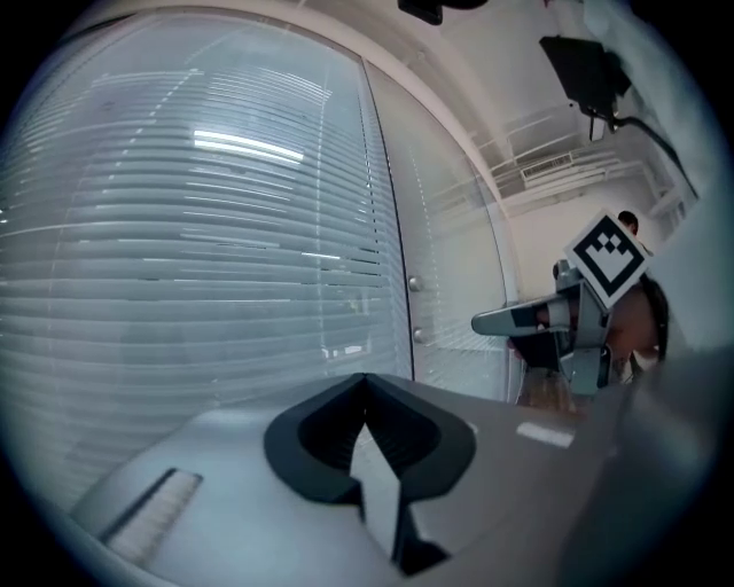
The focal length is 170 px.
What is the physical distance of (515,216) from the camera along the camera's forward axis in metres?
1.590

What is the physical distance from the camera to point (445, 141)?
0.626 meters

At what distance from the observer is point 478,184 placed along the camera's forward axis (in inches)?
34.20

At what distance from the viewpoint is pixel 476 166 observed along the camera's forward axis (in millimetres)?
1028

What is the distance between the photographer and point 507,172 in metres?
1.649

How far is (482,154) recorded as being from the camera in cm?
163.1

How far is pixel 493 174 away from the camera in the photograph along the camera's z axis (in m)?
1.794
